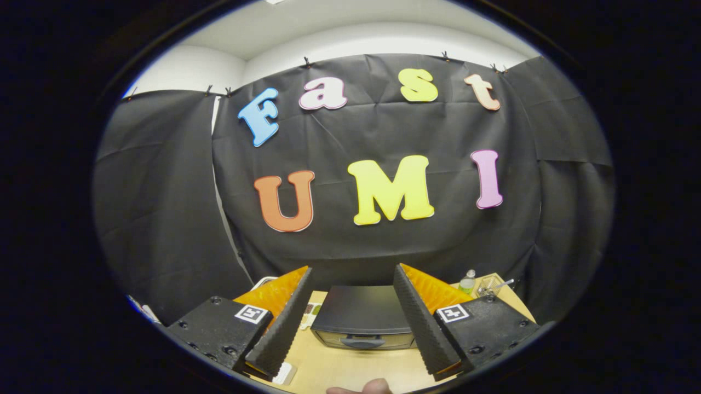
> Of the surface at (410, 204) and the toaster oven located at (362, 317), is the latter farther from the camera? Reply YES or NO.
NO
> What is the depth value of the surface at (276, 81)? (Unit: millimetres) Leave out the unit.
634
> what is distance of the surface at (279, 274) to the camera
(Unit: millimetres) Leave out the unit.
772
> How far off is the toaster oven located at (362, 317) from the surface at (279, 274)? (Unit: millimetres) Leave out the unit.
587
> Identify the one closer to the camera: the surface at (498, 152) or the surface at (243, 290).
surface at (498, 152)
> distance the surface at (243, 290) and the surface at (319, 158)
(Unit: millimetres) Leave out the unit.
899
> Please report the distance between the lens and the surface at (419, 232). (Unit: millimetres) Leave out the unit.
710
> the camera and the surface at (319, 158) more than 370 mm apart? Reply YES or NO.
YES
